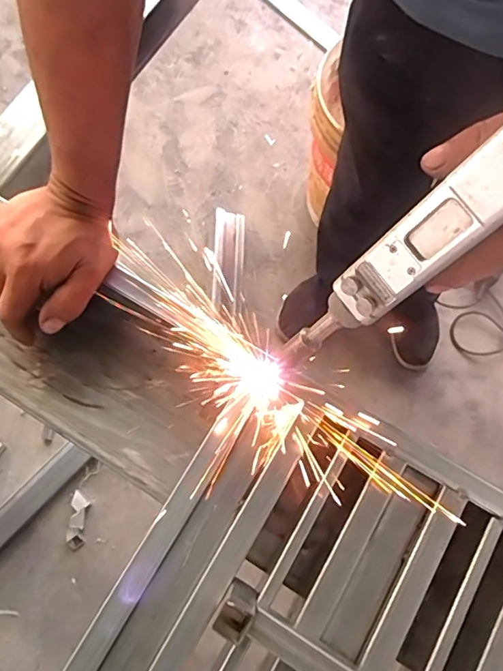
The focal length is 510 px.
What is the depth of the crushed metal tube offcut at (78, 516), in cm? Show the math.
Opposite edges: (81, 491), (71, 549)
Physical size ≈ 12.3 cm
Size in pixels = √((81 − 71)² + (549 − 491)²) = 59 px
Distance = focal length × physical size ÷ size in pixels = 510 × 12.3 ÷ 59 = 106.3 cm
